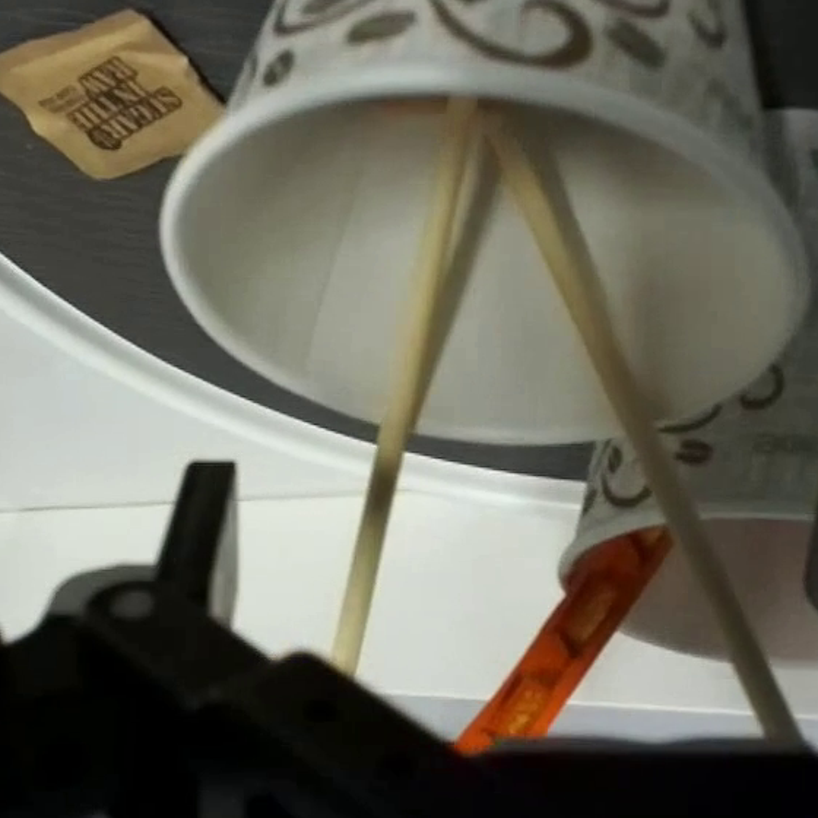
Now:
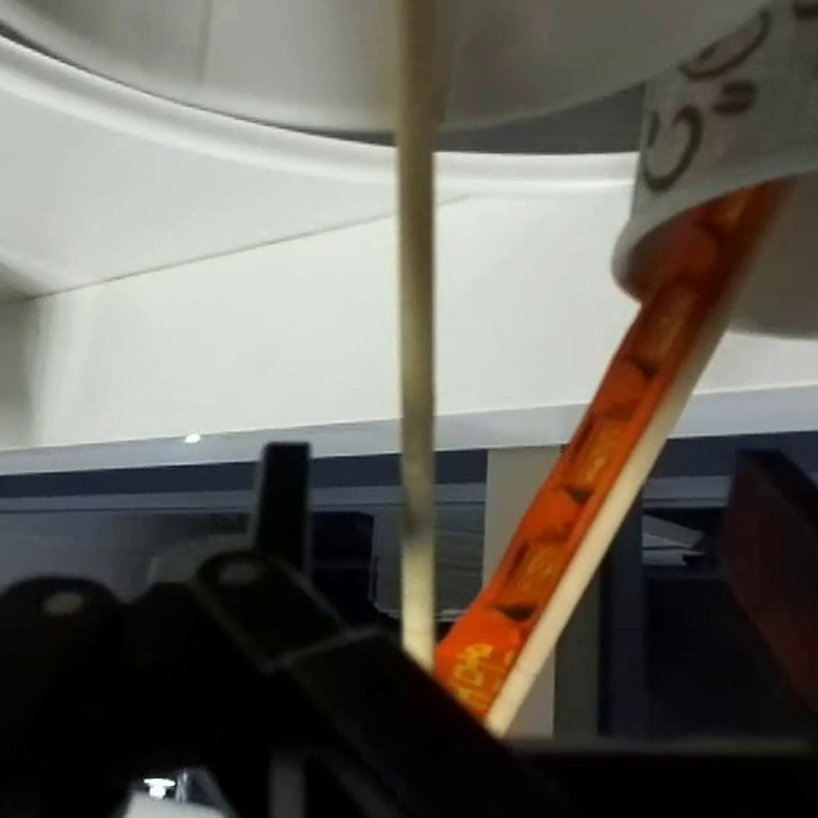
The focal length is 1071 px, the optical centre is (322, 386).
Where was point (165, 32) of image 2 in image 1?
[289, 323]
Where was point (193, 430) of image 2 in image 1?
hidden
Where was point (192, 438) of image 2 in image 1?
hidden
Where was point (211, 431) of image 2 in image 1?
hidden
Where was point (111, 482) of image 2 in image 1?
out of view
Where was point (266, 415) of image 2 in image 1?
hidden
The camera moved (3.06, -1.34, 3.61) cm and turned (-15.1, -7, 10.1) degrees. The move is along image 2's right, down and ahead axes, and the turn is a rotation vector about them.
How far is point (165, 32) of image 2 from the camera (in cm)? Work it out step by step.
In image 1: (289, 323)
Lens distortion: small
Without the rotation = (289, 323) rotated by (15.1, 7, -10.1) degrees = (385, 24)
Disparity in x = 385 - 165 = 220 px
Pixels from centre = 385 - 322 = 63 px
Depth = (focal length * move right - pixels from centre * move ahead) / disparity = (1071 * 3.06 - 63 * 3.61) / 220 = (3277.26 - 227.43) / 220 = 3049.83 / 220 = 13.9 cm
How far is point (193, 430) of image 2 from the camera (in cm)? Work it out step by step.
In image 1: hidden, so can't triangulate
Estimated depth ~ 60.1 cm
